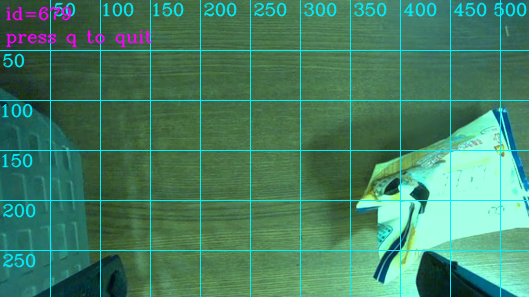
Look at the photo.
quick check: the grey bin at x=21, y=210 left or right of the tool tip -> Left
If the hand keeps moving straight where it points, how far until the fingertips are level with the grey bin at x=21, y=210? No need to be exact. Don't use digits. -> Ninety-nine millimetres
